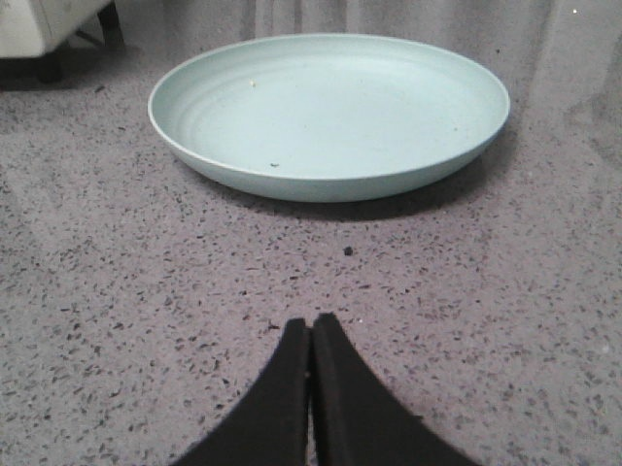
Query: Give a pixel on the plate, and its distance along the optical axis in m.
Result: (330, 112), 0.304 m
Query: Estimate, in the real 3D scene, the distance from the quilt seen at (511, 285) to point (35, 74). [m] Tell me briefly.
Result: I can't spot any quilt.
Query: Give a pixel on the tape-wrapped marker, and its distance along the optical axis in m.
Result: I'd need a view that shows the tape-wrapped marker, and this one doesn't.
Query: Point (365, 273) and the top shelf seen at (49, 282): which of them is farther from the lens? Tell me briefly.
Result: I can't see the top shelf here.
Query: Depth of point (489, 112) from the viewer in m? Tell me briefly.
Result: It's roughly 0.269 m from the lens.
